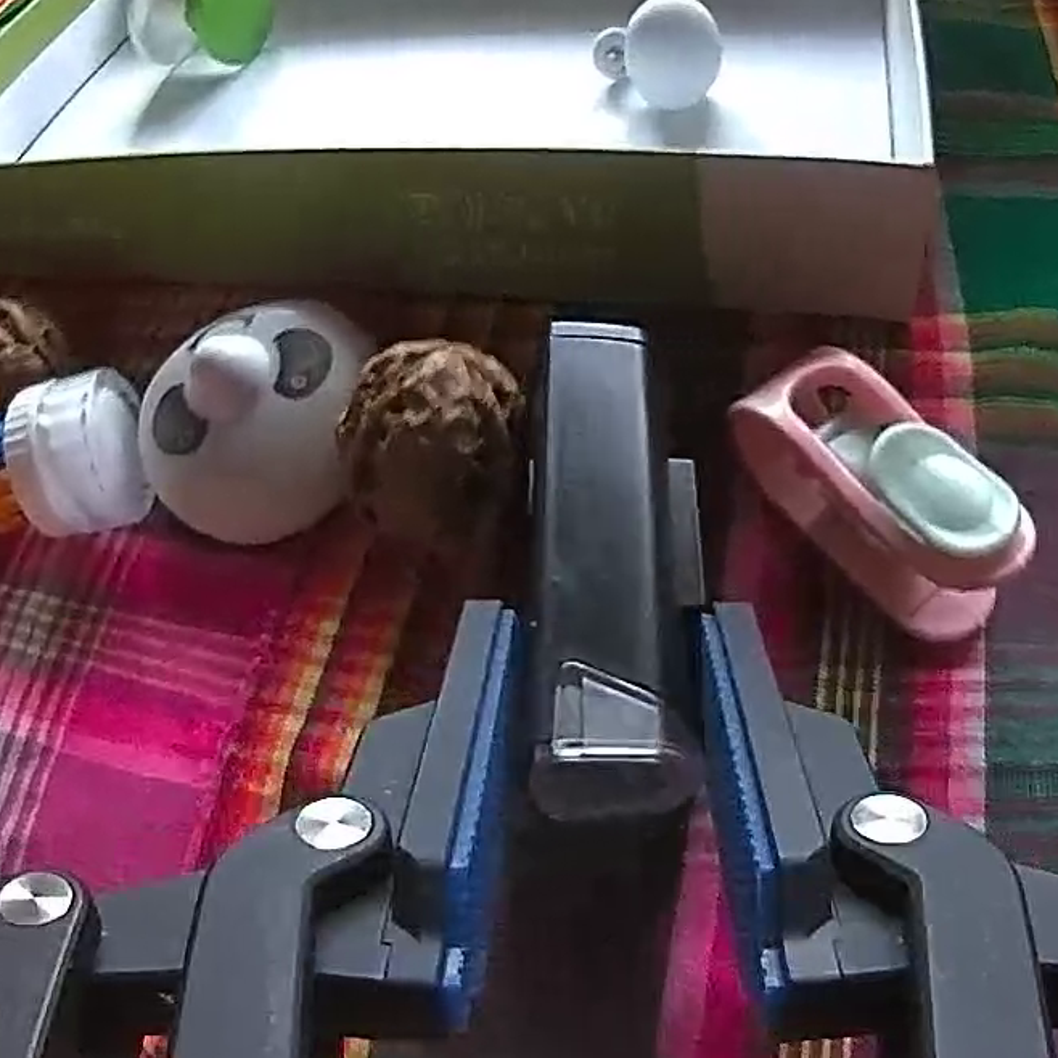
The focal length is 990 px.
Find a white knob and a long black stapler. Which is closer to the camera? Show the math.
White knob: pixel (669, 47), depth: about 20.3 cm
Long black stapler: pixel (605, 497), depth: about 12.3 cm
Compare the depths: 12.3 < 20.3
Answer: long black stapler
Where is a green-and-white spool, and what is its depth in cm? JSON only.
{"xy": [203, 7], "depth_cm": 24.1}
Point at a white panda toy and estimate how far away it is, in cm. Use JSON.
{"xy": [251, 417], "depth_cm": 15.2}
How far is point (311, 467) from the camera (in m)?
0.153
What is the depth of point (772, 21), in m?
0.240
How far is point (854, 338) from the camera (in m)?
0.169
